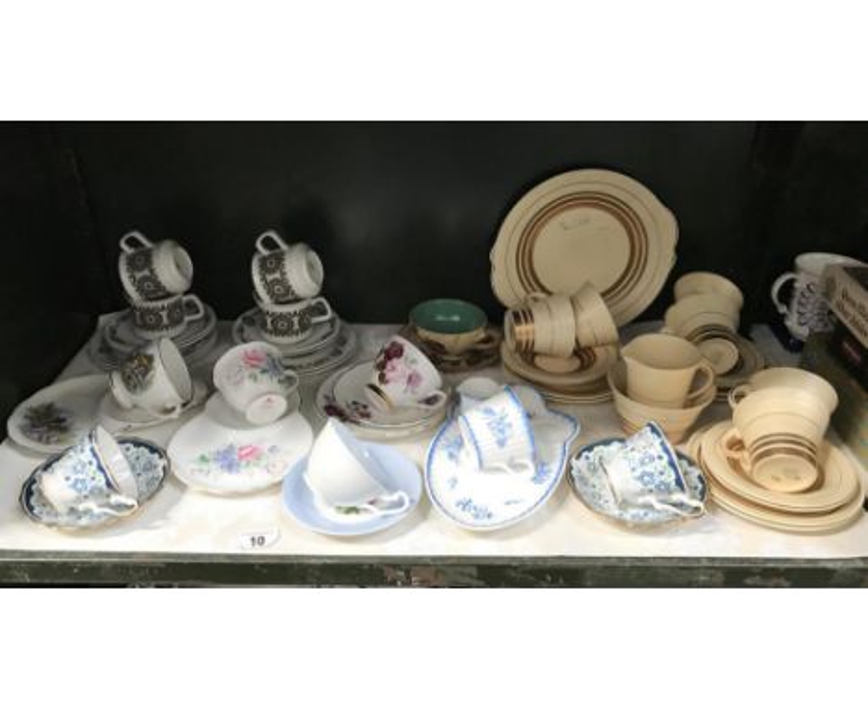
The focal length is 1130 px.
open gripper how much for the cream cup at (666, 370)? [cm]
The true width of the cream cup at (666, 370) is 10.2 cm.
which of the white porcelain cup at (349, 474) and the ceramic dish at (587, 242) does the camera see from farther away
Of the pair the white porcelain cup at (349, 474) and the ceramic dish at (587, 242), the one farther out is the ceramic dish.
Check whether the width of the floral saucer at (496, 487) is under 30 cm. Reply YES or NO.
YES
Checking: how far is the cream cup at (666, 370) from my camera right now? [cm]
The cream cup at (666, 370) has a depth from the camera of 119.1 cm.
Quick question, how long is the blue floral saucer at (140, 466)? [cm]
Lengthwise, the blue floral saucer at (140, 466) comes in at around 15.9 cm.
